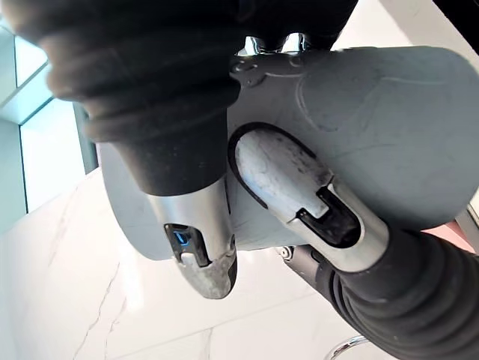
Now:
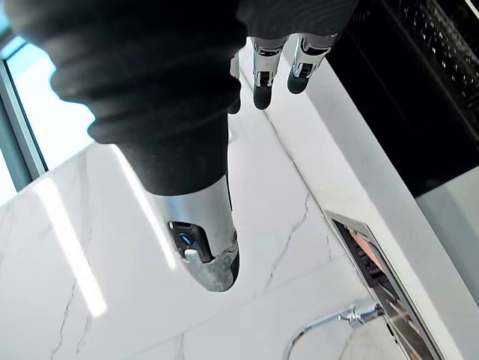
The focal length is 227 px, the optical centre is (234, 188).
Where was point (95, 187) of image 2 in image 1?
hidden
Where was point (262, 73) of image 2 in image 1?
moved
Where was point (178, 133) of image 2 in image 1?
on the gripper
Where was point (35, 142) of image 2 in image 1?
hidden
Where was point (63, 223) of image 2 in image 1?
hidden
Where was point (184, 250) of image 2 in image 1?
on the gripper
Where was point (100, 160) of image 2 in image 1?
hidden
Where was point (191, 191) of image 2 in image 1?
on the gripper
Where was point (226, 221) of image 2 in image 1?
on the gripper
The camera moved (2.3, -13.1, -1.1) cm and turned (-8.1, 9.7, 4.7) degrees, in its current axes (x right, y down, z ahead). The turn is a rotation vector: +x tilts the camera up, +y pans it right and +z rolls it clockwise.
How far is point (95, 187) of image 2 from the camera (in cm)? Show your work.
In image 1: hidden, so can't triangulate
Depth: about 74.2 cm
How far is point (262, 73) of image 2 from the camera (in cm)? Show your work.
In image 1: it moved, so can't triangulate
Depth: about 15.9 cm
